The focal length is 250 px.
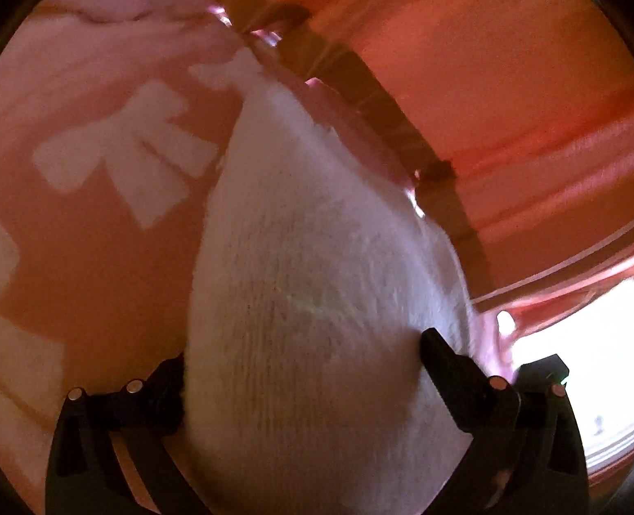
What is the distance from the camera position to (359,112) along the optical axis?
0.963ft

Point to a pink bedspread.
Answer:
(91, 258)

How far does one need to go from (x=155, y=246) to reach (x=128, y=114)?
0.085m

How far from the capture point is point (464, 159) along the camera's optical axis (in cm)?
30.8

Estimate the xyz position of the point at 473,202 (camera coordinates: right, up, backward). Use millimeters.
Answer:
(249, 88, -335)

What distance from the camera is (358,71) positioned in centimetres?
23.8

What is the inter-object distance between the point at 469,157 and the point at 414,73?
155 millimetres

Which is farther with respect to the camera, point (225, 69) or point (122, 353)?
point (225, 69)

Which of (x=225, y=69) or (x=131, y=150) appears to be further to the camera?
(x=225, y=69)

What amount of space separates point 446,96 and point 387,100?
78 millimetres

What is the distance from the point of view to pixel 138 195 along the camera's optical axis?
95mm

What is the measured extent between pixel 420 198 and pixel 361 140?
0.457 ft

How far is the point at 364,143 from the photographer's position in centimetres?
31.6

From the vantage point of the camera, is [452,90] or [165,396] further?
[452,90]

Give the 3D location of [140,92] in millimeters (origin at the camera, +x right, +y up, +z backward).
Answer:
(-112, 106, -103)

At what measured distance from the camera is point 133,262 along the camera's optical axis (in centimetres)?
8.7

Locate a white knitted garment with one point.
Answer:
[316, 279]

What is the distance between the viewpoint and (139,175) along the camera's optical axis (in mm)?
97

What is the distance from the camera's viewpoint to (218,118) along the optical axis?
0.148 metres
